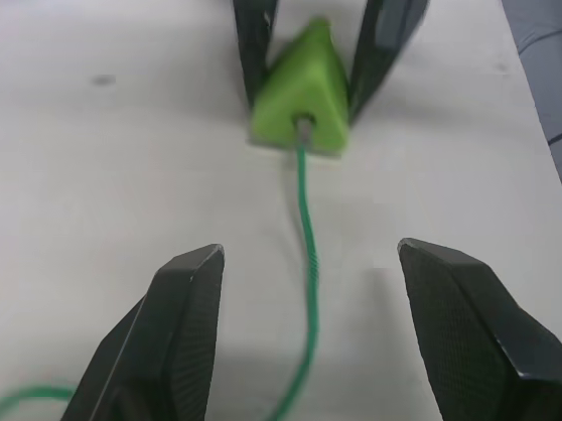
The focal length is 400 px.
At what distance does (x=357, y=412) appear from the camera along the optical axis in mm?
93

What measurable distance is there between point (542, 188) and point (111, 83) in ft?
0.511

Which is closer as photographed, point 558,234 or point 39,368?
point 39,368

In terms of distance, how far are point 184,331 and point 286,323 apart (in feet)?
0.150

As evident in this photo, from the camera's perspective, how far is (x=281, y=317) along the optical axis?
10.5 centimetres

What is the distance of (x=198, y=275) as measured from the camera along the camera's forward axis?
0.074 metres

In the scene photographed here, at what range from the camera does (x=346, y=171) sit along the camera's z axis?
0.432 ft

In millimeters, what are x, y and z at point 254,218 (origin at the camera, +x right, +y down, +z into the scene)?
(-8, 2, 119)

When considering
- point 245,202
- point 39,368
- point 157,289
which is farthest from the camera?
point 245,202

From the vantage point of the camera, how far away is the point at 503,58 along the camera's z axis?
17.2 centimetres

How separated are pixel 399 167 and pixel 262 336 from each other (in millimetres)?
73

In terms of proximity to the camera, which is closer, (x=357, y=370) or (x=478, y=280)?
(x=478, y=280)

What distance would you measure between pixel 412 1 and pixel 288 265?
8.5 centimetres

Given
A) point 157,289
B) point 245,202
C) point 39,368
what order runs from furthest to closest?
point 245,202, point 39,368, point 157,289

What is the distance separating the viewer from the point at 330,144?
5.08 inches

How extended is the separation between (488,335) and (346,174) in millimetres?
78

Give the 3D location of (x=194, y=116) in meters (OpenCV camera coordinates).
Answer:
(-0.029, -0.032, 0.136)

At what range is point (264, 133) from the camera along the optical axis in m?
0.129

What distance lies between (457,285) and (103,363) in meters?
0.060

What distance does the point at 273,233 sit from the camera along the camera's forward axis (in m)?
0.117

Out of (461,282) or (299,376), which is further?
(299,376)

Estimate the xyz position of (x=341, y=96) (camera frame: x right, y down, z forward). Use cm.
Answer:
(2.0, -3.7, 12.8)

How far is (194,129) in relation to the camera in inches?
5.24
